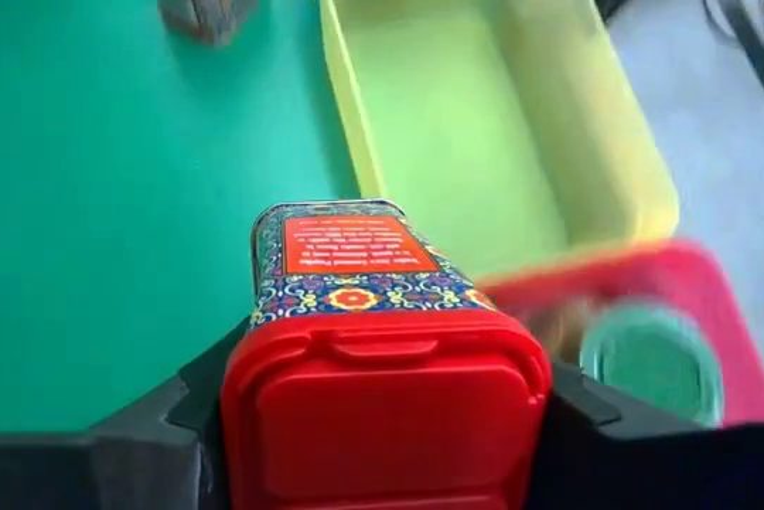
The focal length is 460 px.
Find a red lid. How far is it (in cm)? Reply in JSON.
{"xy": [382, 404], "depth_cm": 6.2}
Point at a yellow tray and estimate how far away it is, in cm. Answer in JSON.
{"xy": [500, 139], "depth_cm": 26.8}
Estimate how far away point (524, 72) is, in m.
0.27
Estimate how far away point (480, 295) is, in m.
0.07
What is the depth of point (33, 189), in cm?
25.0
